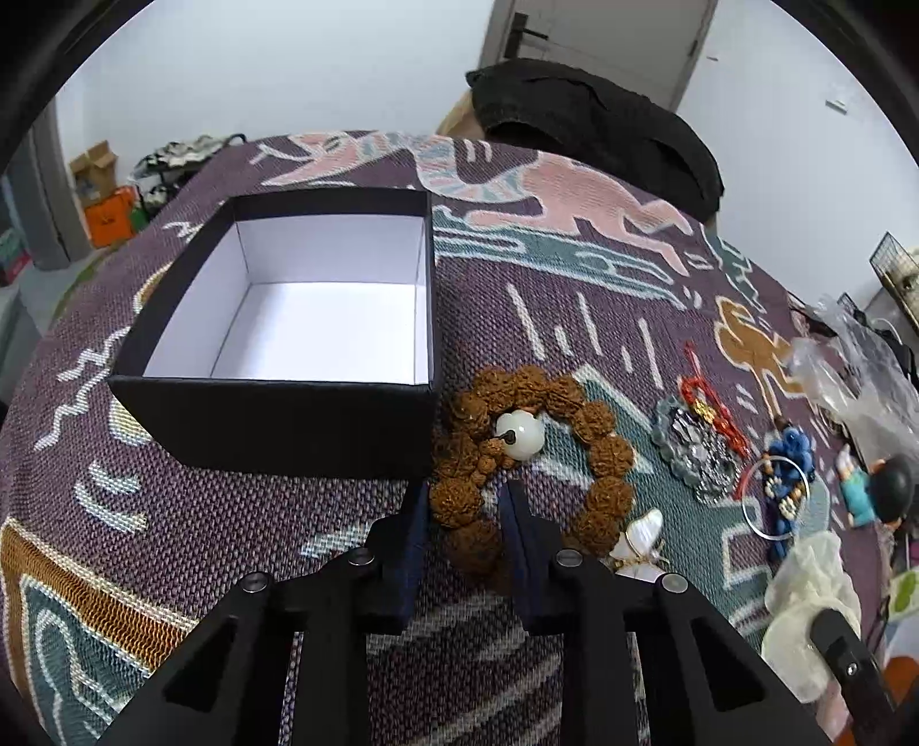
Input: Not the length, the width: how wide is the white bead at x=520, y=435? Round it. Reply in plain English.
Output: To fit around the white bead at x=520, y=435, the fingers should spread 2 centimetres.
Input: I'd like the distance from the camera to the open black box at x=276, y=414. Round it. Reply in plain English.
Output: The camera is separated from the open black box at x=276, y=414 by 9 centimetres.
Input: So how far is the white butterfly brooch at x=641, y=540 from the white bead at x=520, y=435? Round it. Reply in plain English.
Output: distance from the white butterfly brooch at x=641, y=540 to the white bead at x=520, y=435 is roughly 7 centimetres
